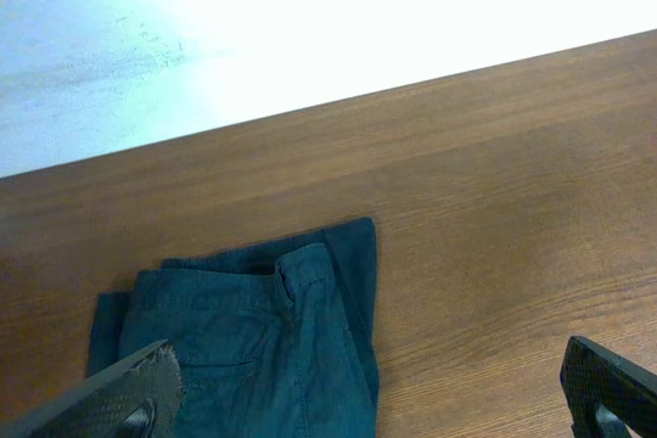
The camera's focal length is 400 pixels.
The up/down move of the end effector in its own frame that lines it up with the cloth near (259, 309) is 0.186 meters down.
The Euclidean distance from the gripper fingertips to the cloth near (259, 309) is 0.331 meters.
